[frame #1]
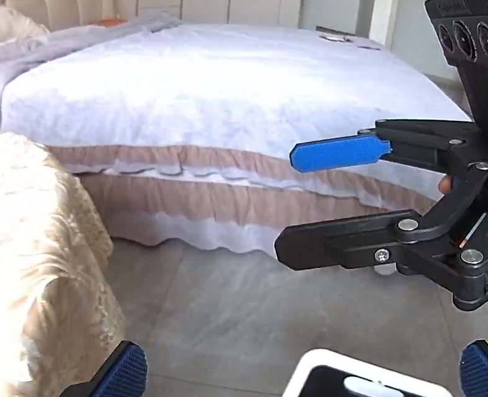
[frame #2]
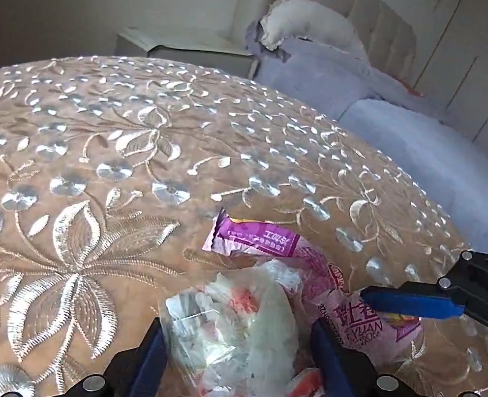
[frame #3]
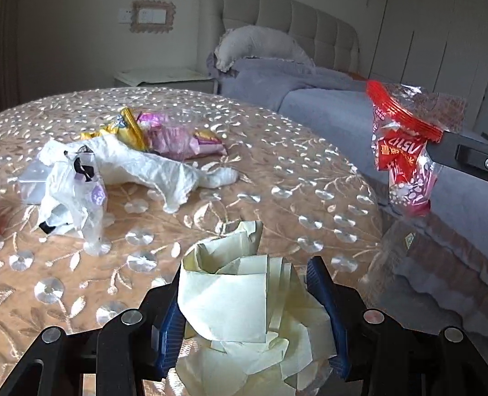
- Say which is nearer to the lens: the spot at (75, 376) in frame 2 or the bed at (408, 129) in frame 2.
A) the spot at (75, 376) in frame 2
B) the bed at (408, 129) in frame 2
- A
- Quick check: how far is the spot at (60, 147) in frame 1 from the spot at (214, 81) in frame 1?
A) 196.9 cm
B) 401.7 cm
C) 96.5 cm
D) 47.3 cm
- D
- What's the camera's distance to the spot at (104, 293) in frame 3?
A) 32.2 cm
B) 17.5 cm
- B
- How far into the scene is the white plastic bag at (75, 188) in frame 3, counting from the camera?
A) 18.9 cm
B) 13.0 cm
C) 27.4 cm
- A
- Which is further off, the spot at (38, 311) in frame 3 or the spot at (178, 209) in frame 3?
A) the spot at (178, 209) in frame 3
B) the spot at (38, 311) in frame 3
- A
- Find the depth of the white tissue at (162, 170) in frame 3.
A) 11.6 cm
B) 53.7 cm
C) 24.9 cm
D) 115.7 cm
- C
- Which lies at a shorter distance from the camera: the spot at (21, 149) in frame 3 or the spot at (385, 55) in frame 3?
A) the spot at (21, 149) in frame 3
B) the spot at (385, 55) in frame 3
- A
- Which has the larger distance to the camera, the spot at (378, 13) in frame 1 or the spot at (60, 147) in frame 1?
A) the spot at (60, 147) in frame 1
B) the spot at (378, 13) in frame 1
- B
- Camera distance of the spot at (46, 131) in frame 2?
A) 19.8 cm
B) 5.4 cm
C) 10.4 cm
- A
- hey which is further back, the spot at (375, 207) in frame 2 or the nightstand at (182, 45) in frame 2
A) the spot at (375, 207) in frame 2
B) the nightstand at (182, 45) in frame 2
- B
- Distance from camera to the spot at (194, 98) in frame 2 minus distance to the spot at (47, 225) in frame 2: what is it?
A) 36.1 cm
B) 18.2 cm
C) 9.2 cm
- B
